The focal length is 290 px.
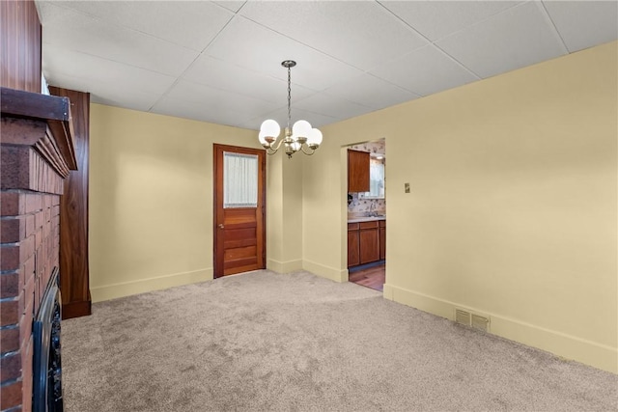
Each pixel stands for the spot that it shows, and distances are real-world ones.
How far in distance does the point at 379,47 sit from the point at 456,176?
1602 mm

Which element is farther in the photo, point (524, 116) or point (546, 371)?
point (524, 116)

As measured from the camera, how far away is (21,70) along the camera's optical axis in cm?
123

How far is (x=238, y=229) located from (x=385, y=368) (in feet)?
10.9

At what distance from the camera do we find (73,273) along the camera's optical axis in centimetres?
322

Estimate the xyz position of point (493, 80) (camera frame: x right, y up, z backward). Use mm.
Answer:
(1765, 1198, -2793)

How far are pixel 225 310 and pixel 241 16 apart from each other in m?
2.91

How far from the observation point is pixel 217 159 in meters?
4.64

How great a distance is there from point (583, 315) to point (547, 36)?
2.18 m

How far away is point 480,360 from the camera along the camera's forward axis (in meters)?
2.35

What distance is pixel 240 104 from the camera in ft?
12.0

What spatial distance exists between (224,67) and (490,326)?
3.50 meters

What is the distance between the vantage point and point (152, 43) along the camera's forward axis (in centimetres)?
224

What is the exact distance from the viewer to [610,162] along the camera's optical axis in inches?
87.6

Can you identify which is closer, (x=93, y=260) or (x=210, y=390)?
(x=210, y=390)

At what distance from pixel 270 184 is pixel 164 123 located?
189 centimetres

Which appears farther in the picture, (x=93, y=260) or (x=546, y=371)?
(x=93, y=260)

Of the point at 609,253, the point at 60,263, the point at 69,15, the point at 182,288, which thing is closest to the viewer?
the point at 69,15

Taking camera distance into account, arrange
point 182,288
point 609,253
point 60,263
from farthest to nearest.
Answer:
point 182,288 > point 60,263 > point 609,253

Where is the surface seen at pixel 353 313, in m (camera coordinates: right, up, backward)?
(0.51, -1.21, -3.31)

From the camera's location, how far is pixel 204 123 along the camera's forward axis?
4500 millimetres

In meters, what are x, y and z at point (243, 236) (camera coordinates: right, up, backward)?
(-1.11, -0.53, -4.99)

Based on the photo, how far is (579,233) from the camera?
2371 mm
